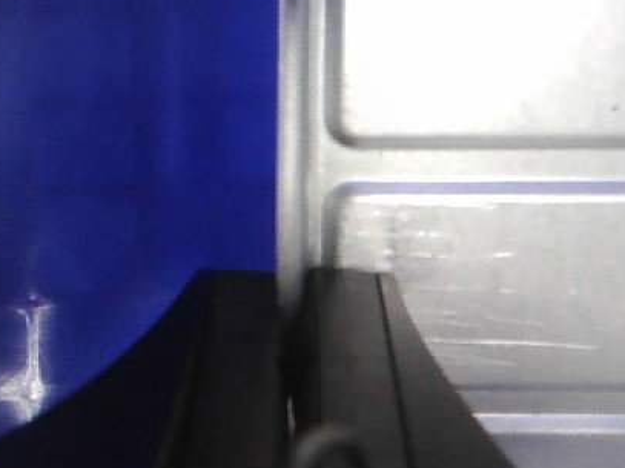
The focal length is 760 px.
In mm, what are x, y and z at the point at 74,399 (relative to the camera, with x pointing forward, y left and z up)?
(77, 24, -17)

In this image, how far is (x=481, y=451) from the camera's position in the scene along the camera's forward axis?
7.4cm

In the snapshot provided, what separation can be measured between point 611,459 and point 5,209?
0.632 ft

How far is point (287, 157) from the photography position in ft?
0.390

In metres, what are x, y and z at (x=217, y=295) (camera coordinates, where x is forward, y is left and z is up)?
(0.106, 0.013, -0.008)

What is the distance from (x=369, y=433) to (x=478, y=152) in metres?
0.059

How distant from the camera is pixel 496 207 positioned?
0.125 metres

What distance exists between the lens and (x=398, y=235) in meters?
0.125

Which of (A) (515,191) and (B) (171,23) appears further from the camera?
(B) (171,23)

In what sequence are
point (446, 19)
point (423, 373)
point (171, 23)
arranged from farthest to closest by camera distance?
1. point (171, 23)
2. point (446, 19)
3. point (423, 373)

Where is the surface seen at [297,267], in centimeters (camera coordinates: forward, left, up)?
(11.6, 0.2, -0.5)

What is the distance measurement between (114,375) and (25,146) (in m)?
0.184

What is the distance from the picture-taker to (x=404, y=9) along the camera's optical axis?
0.117 metres

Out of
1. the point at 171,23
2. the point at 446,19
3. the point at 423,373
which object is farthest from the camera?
the point at 171,23

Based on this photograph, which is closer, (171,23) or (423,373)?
(423,373)

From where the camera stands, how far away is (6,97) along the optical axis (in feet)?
0.803

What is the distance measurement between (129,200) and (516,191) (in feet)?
0.509

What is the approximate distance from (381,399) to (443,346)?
52 millimetres

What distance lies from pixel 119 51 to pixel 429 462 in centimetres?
20.6

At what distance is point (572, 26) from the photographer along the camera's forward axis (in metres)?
0.118

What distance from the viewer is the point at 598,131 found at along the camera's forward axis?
12.4 cm

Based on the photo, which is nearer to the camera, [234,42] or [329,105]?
[329,105]

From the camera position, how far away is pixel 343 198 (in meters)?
0.122
